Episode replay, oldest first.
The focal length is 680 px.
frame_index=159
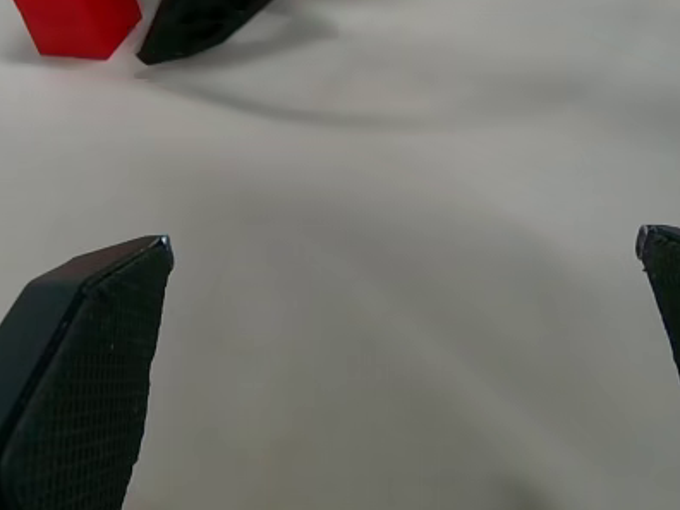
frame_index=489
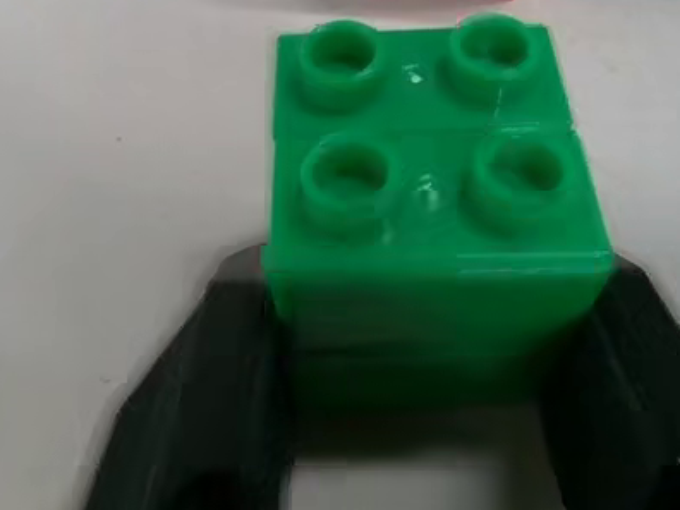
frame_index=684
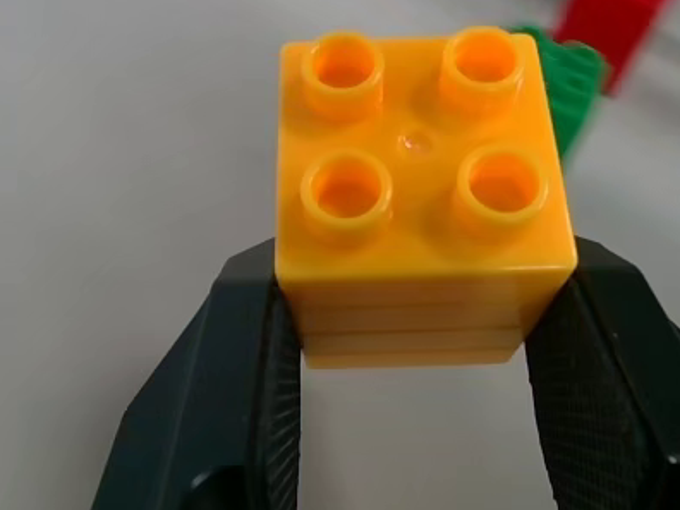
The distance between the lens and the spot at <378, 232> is 3.0 in.
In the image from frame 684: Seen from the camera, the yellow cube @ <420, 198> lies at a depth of 3.1 in.
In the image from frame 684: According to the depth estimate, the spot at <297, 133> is 3.3 in from the camera.
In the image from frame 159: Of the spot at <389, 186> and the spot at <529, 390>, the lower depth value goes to the spot at <529, 390>.
